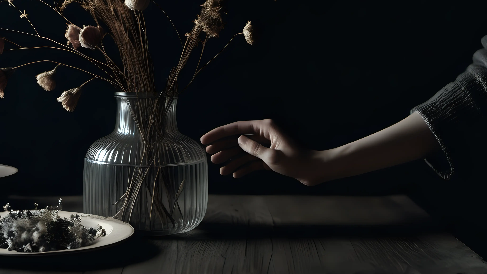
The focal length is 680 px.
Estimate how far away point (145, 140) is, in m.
0.96
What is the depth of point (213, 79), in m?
1.21
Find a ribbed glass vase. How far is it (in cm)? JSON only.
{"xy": [146, 169], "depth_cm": 94.4}
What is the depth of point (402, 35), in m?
1.19
